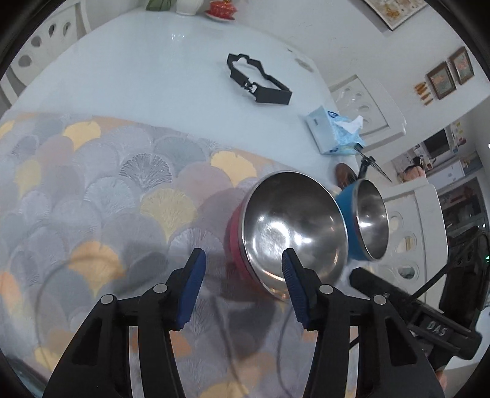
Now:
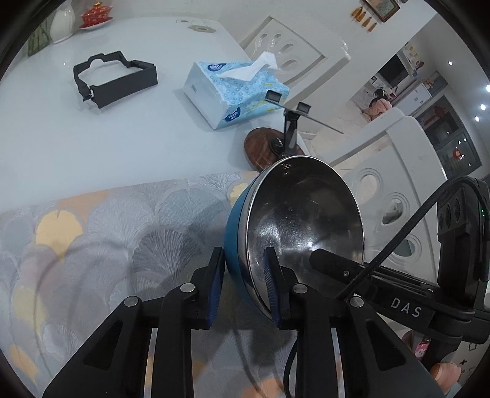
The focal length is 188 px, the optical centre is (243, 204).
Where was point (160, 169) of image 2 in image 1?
[296, 163]
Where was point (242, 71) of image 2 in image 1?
[348, 125]
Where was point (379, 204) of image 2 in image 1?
[397, 237]
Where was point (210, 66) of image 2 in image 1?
[329, 112]
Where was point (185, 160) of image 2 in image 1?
[307, 165]
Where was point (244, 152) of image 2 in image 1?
[334, 174]
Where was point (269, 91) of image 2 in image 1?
[358, 143]
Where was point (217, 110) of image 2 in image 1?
[329, 143]
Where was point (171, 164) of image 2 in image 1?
[301, 163]
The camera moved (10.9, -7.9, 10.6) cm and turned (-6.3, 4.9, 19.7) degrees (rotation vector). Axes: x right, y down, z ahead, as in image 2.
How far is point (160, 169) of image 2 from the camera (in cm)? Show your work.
Match in image 1: (296, 163)
Lens distortion: too large to triangulate
Depth ≈ 17.0 cm
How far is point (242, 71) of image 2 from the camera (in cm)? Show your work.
Match in image 1: (348, 125)
Lens distortion: too large to triangulate
Depth ≈ 18.4 cm
